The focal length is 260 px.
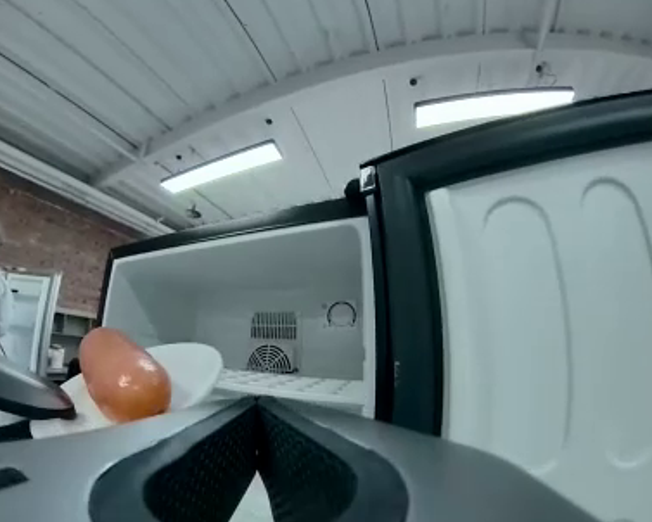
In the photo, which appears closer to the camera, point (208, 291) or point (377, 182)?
point (377, 182)

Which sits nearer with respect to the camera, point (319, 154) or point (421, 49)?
point (421, 49)

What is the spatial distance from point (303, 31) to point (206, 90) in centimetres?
80.8

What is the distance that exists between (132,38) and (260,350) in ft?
6.57

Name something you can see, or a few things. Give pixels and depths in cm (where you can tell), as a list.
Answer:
- fridge [255, 298]: 45.6 cm
- sausage [123, 370]

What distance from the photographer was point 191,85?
1518 mm

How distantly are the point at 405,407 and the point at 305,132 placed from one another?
234.7 cm

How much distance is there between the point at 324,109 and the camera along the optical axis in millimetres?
1927

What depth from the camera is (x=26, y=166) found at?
1281mm

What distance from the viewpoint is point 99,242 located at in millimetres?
2234

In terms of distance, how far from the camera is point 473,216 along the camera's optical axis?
0.486ft

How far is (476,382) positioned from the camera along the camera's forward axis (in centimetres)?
12.4

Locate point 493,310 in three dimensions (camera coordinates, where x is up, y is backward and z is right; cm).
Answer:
(-2.4, -13.0, 8.8)

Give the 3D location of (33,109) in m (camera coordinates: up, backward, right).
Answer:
(1.402, -1.182, -2.397)

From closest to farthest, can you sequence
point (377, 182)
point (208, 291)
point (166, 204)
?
1. point (377, 182)
2. point (208, 291)
3. point (166, 204)

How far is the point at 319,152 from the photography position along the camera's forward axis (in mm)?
2411

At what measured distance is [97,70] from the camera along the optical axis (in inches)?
45.49

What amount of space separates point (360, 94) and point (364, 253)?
201.4 cm
